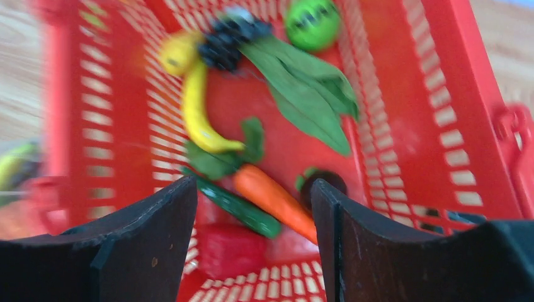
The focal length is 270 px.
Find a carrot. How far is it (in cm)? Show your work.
Pixel: (272, 197)
Edge pixels: (272, 214), (287, 192)
Size in the image = √((287 − 272)² + (214 − 192)²) = 27 px
Real size ≈ 3.6 cm
Depth = focal length × real size / size in the image = 270 × 3.6 / 27 = 36.0 cm
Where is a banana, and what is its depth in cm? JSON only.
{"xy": [198, 120], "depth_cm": 39.1}
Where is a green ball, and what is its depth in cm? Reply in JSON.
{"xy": [310, 23], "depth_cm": 36.4}
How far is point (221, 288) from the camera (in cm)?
32.3
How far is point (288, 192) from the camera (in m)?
0.40
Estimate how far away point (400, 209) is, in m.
0.30
